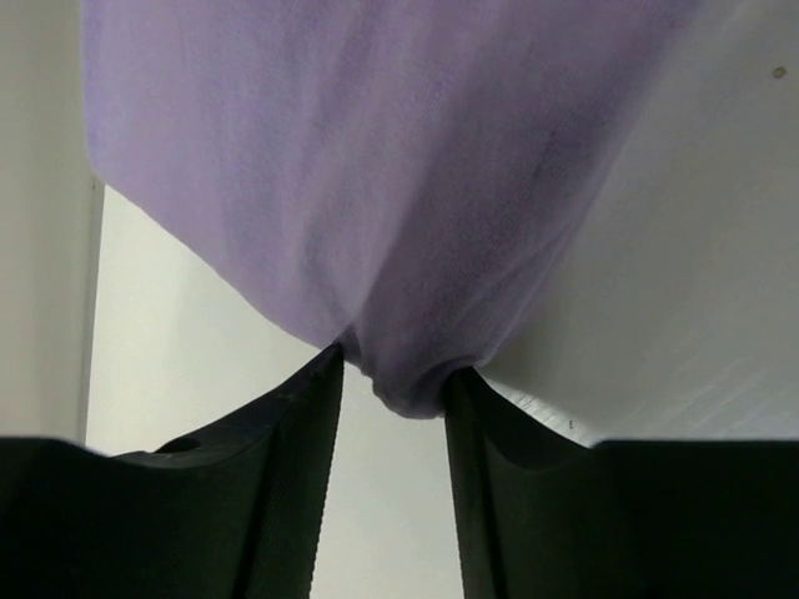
1. At which pixel can you see a lavender cloth, and how far away, in inches?
(375, 162), 5 inches
